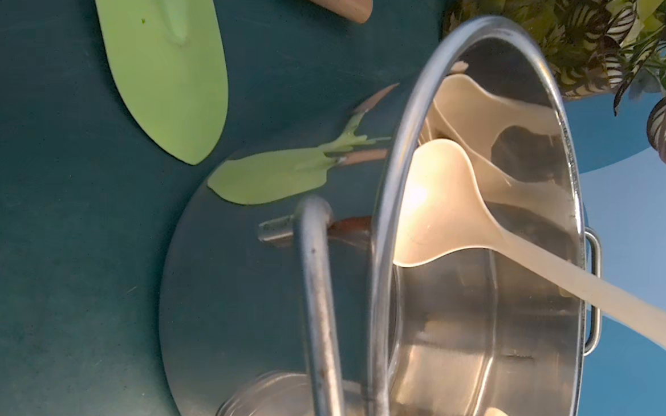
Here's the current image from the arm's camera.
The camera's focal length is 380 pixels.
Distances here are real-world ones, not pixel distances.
distance from the point at column 491, row 306 to the point at column 172, row 69 is roughly 277 millimeters
Measured from the camera, the closer of the point at column 491, row 306 and the point at column 172, row 69 is the point at column 172, row 69.
The estimated distance from the point at column 334, row 87 to the point at column 303, row 208 is 273 millimeters.
Measured from the camera, the point at column 451, row 299 is 311 millimeters away.
Of the point at column 303, row 208 and the point at column 59, row 286, the more distant from the viewpoint is the point at column 59, row 286.
The point at column 334, row 87 is at a depth of 346 millimeters.
The distance from the point at column 451, row 299 to the point at column 59, row 286 is 267 millimeters.
